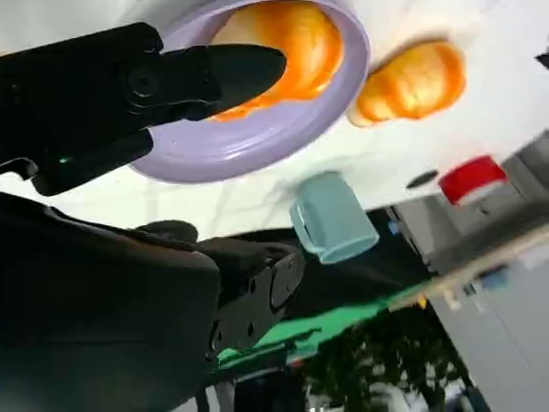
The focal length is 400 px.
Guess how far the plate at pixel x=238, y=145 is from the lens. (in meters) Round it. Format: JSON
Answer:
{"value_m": 0.36}
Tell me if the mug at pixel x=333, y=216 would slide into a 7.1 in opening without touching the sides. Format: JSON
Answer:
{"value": true}
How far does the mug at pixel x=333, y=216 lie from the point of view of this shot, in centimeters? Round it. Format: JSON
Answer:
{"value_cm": 46}
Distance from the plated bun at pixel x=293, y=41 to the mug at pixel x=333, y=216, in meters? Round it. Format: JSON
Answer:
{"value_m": 0.28}
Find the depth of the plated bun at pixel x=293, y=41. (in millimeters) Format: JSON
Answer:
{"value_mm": 226}
